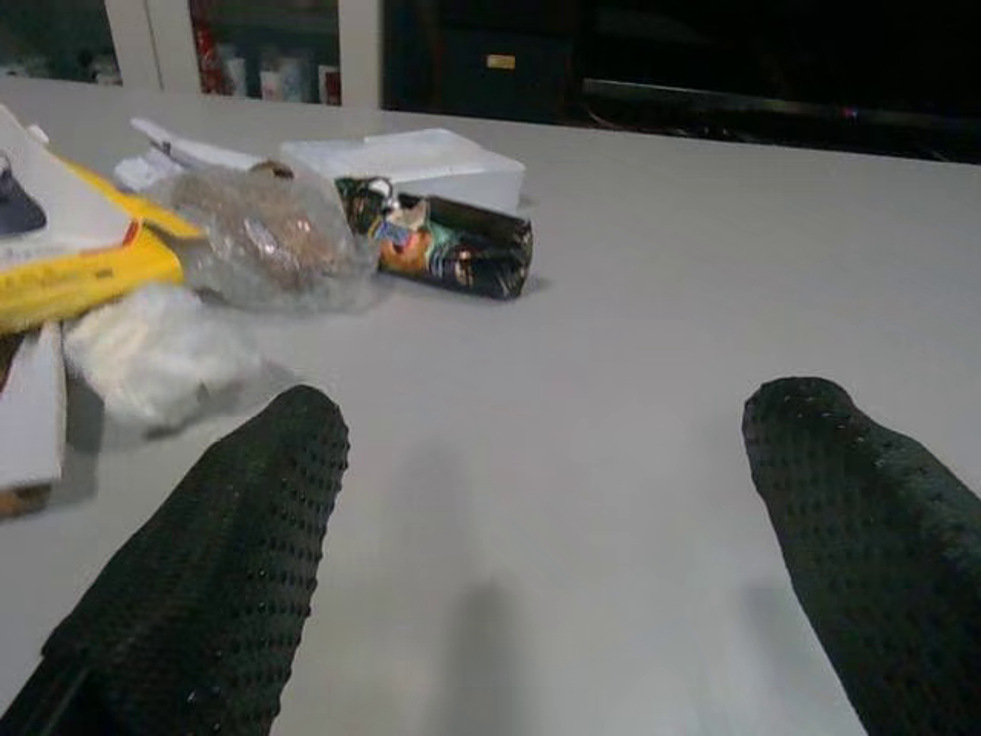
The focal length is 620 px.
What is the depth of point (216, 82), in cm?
106.5
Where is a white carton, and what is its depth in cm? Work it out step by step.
Position in the image: (437, 161)
Edges: (313, 141), (521, 179)
Size in the image = √((521 - 313)² + (179 - 141)²) = 211 px
Actual size ≈ 15.4 cm
Distance from the camera = focal length × actual size / size in the image = 620 × 15.4 / 211 = 45.3 cm
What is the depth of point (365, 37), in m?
1.00
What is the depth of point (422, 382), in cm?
26.4
